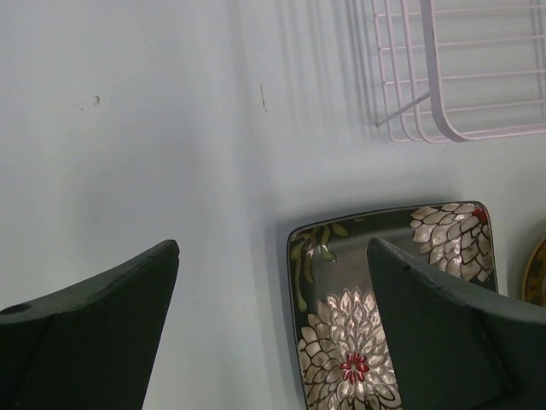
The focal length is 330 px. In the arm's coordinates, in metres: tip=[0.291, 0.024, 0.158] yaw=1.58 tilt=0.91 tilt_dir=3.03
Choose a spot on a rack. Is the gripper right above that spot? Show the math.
Rack: at (463, 61)
Spot straight below the gripper: (250, 231)
Gap right in the picture ≈ 0.214 m
Gap up in the picture ≈ 0.163 m
Picture right, in the arm's axes = (cos(yaw), sin(yaw)) = (cos(1.58), sin(1.58)) = (-0.009, 1.000)
Picture up, in the arm's axes = (-sin(yaw), cos(yaw)) = (-1.000, -0.009)
Move = gap right * picture right + gap up * picture up = 0.214 * (-0.009, 1.000) + 0.163 * (-1.000, -0.009) = (-0.165, 0.213) m
Target = tip + move = (0.291, 0.024) + (-0.165, 0.213) = (0.126, 0.237) m
Distance to move = sqrt((-0.165)^2 + 0.213^2) = 0.269 m
Lined up (within 0.02 m)? 0.269 >= 0.02, so no
